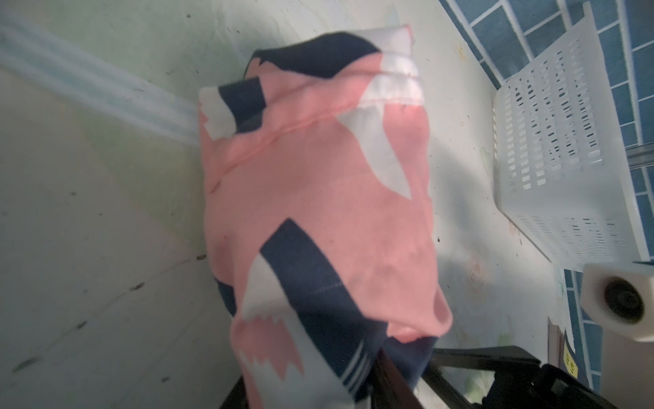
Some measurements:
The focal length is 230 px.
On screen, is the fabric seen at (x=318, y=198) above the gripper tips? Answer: yes
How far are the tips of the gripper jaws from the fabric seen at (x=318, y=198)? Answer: 65 millimetres
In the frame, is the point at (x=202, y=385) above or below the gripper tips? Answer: below
